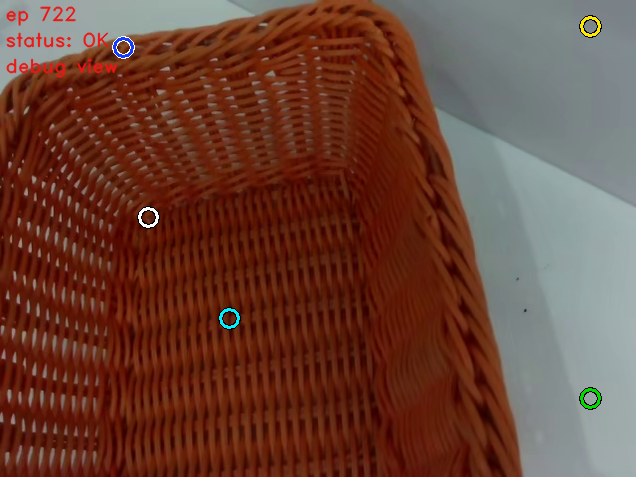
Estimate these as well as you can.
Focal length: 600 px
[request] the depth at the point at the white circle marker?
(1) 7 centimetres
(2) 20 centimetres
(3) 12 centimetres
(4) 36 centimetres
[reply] (4) 36 centimetres
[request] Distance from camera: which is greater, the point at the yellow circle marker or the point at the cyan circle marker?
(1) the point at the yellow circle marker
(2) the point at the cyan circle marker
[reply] (2) the point at the cyan circle marker
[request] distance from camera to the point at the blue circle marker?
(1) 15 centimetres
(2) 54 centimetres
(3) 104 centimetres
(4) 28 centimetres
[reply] (4) 28 centimetres
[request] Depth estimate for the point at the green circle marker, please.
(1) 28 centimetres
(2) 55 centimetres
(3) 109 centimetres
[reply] (1) 28 centimetres
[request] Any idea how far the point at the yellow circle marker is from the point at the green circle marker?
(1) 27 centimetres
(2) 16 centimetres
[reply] (2) 16 centimetres
